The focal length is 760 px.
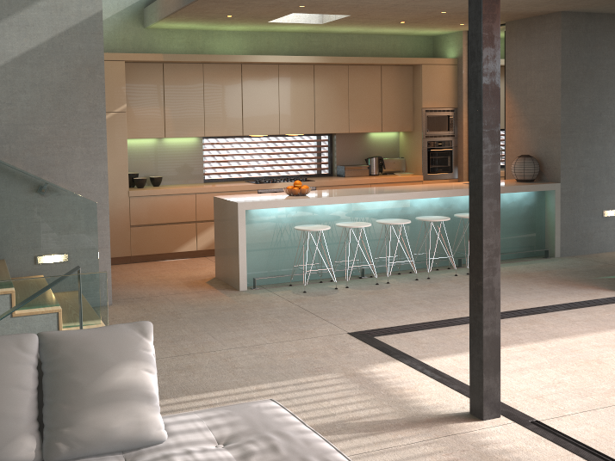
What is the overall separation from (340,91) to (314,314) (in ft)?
14.9

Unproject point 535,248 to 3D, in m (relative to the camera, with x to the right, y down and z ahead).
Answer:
(2.77, 0.22, 9.48)

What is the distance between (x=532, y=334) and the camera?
6208 mm

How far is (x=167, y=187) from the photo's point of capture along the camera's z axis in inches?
374

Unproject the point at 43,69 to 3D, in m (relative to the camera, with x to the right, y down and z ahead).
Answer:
(-2.38, -1.45, 6.67)

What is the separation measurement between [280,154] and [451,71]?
273 cm

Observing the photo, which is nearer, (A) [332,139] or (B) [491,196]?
(B) [491,196]

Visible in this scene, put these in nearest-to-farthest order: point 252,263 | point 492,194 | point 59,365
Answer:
point 59,365 → point 492,194 → point 252,263

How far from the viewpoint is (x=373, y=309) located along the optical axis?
274 inches

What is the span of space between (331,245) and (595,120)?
3.77 m

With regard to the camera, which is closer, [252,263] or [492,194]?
[492,194]

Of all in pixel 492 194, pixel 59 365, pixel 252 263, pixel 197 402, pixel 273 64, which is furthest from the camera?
pixel 273 64

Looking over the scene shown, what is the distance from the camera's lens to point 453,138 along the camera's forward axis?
11.1m

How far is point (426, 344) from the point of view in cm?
594

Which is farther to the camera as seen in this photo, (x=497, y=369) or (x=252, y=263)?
(x=252, y=263)

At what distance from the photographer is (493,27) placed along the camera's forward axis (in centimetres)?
414

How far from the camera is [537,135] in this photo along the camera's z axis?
9598 mm

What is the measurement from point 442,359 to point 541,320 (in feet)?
4.76

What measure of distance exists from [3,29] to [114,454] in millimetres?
4730

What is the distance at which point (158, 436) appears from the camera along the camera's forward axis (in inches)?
123

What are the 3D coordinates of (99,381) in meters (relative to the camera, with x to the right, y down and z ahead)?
(-0.83, 0.60, 3.03)

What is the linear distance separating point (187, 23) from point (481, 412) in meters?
6.50

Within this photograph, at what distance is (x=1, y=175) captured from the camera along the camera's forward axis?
213 inches
